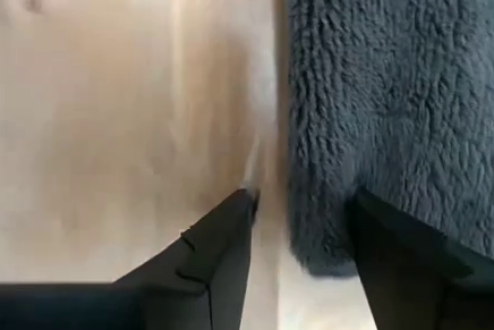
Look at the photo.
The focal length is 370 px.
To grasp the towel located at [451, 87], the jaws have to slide right.
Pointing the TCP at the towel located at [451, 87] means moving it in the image up.
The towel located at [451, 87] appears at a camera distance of 4.2 in.
